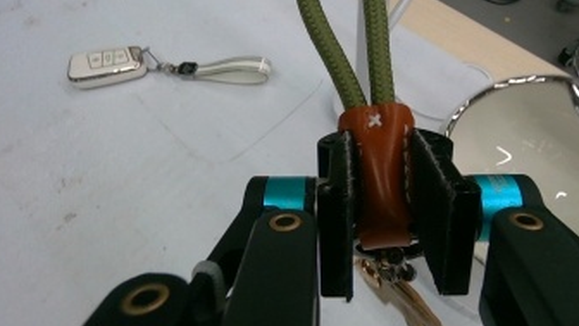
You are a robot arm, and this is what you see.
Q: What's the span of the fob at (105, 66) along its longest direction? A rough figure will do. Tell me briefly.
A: The estimated length of the fob at (105, 66) is 7 cm.
